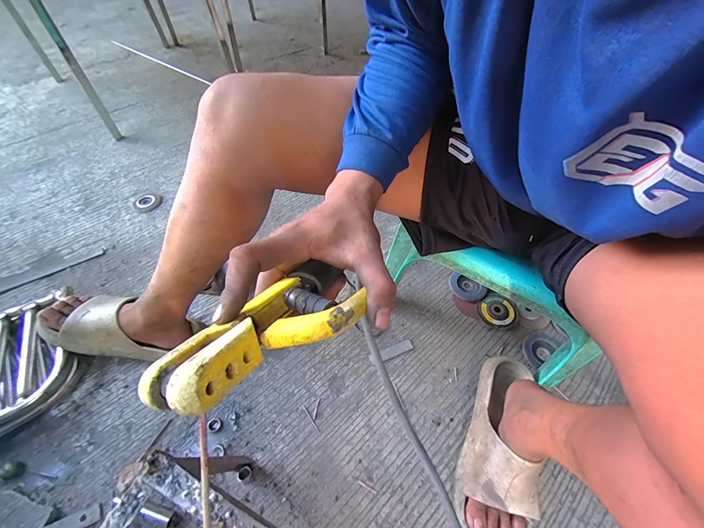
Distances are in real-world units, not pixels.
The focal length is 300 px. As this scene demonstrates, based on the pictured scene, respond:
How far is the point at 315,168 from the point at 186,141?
0.909 metres

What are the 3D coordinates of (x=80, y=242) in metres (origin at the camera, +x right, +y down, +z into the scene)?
(-0.721, -0.057, 0.800)

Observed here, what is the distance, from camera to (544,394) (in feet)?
1.504

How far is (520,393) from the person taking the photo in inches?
19.72

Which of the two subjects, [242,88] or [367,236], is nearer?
[367,236]

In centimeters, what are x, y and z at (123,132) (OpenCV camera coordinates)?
(-81.4, -46.8, 107.3)

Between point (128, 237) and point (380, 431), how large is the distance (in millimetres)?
802

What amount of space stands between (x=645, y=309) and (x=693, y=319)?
3.4 centimetres

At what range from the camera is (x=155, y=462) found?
292 mm

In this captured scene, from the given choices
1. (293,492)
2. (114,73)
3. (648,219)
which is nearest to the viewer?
(648,219)

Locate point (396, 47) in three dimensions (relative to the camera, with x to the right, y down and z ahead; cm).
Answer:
(4.7, -22.7, 31.6)

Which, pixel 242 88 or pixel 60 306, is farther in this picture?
pixel 60 306

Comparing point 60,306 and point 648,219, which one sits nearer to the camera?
point 648,219

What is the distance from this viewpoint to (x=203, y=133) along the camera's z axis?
1.205ft

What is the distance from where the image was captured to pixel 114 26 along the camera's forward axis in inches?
62.33

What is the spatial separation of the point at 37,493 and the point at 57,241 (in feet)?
1.967

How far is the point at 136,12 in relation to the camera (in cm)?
173.8

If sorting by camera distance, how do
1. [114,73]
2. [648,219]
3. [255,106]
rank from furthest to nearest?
[114,73], [255,106], [648,219]

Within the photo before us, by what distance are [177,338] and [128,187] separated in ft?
1.925

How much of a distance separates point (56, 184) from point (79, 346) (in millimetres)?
656

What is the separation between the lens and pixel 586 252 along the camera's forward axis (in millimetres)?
307

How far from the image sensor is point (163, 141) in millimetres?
1046

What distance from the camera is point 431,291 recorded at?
0.750m
